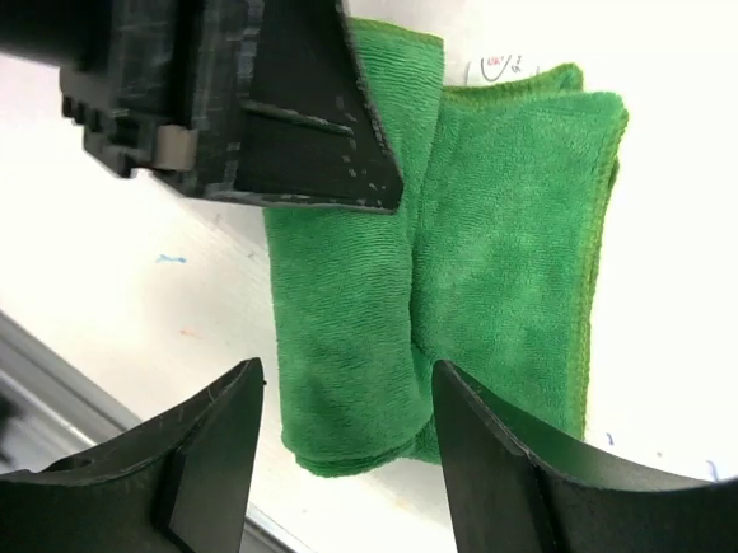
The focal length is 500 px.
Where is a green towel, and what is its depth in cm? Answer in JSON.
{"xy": [475, 279], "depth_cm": 19.9}
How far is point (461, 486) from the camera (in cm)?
11.3
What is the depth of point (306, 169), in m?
0.14
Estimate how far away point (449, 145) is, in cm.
19.7
